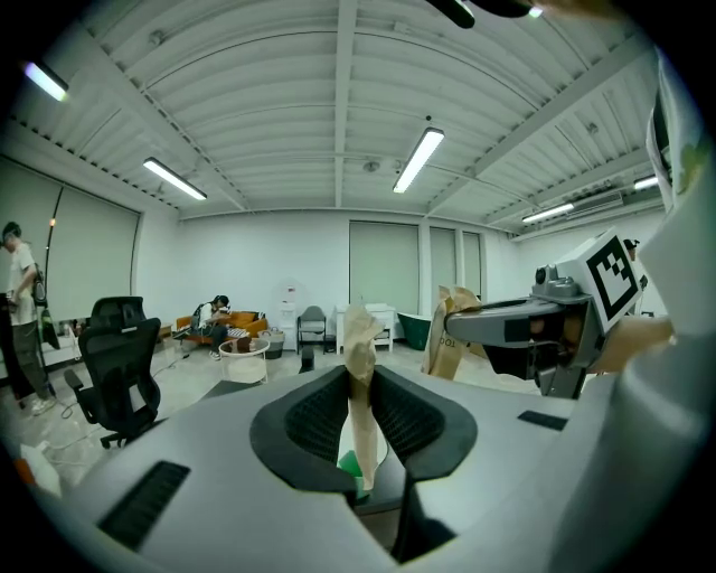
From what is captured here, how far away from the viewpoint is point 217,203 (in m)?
2.967

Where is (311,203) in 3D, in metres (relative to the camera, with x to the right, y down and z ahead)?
(-0.977, -1.721, 3.292)

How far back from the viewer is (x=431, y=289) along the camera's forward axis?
12.500ft

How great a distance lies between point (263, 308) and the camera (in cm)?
330.7

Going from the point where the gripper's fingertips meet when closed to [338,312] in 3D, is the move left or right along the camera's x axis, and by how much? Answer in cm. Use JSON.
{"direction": "left", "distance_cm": 36.1}

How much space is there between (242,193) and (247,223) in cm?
71.0

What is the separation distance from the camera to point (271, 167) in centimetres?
218.7

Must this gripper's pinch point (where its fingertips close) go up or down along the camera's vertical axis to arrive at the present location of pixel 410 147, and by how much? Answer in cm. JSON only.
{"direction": "up", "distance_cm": 190.7}

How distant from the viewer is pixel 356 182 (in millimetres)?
2798

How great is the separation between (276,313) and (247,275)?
1046mm

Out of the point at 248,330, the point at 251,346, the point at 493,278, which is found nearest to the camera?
the point at 251,346

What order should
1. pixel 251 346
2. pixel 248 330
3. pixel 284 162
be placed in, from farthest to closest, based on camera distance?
1. pixel 248 330
2. pixel 284 162
3. pixel 251 346

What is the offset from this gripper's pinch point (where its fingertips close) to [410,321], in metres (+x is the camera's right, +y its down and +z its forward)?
(1.023, 0.679, 3.147)

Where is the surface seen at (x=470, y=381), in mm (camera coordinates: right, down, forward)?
(1522, 1307, 1877)

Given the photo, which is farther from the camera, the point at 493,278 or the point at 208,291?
the point at 493,278

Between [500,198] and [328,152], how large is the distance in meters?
3.594

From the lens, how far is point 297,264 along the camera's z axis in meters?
3.431

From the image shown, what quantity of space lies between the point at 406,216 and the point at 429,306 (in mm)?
2188

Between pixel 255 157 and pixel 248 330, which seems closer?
pixel 255 157

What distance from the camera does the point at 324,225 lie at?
353.9 centimetres

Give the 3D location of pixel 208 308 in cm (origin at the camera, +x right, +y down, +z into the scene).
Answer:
(-265.7, 41.5, 243.1)

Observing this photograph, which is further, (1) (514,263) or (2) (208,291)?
(1) (514,263)

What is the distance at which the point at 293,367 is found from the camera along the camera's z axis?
2362 mm

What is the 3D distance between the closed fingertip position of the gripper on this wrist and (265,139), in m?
2.703

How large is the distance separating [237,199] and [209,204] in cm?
104.5

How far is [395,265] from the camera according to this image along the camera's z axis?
3802mm

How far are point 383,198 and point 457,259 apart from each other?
243.3cm
